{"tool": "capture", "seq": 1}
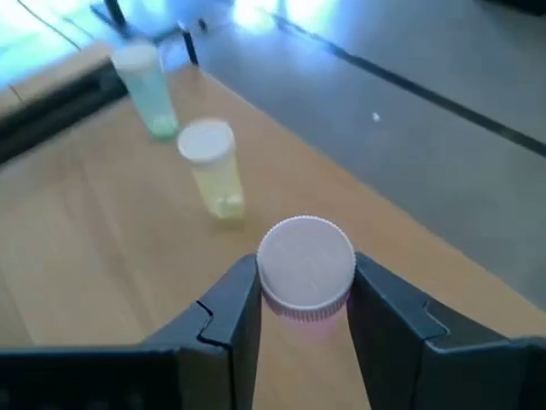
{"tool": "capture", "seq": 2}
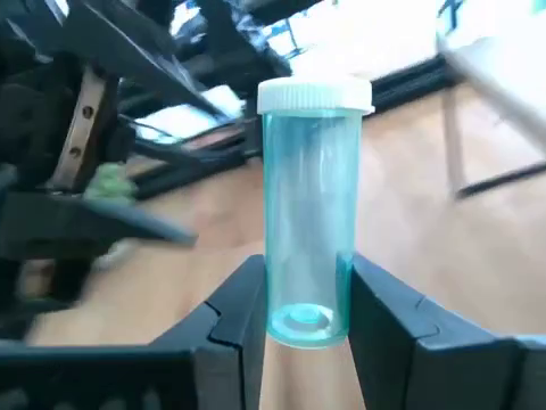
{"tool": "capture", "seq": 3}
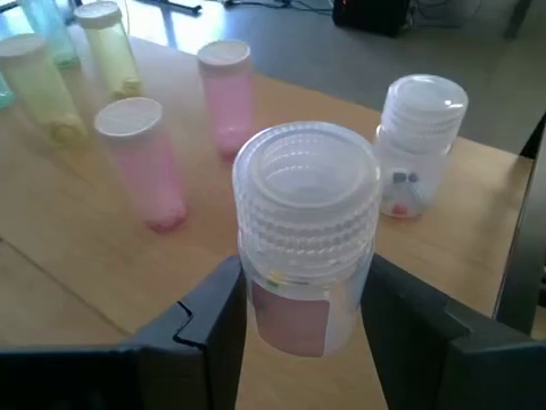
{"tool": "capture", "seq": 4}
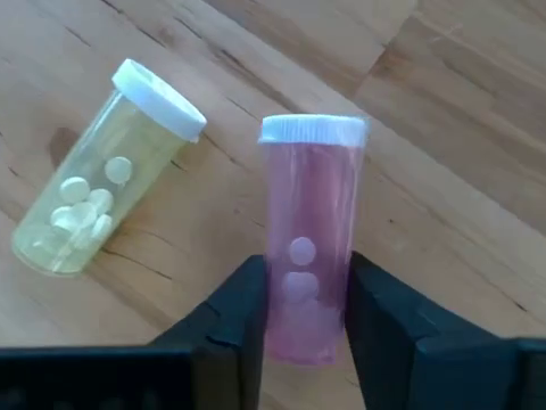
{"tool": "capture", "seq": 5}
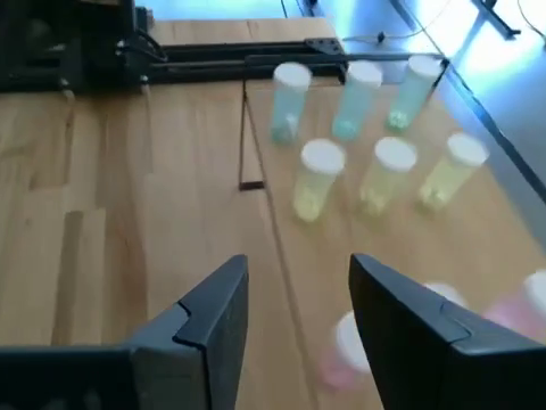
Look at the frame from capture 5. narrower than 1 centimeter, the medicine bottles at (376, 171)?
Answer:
no
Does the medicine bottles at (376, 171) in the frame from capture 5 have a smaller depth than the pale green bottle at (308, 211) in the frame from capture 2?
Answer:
no
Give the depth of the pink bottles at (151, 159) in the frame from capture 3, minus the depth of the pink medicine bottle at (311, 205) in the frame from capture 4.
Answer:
5.8 centimeters
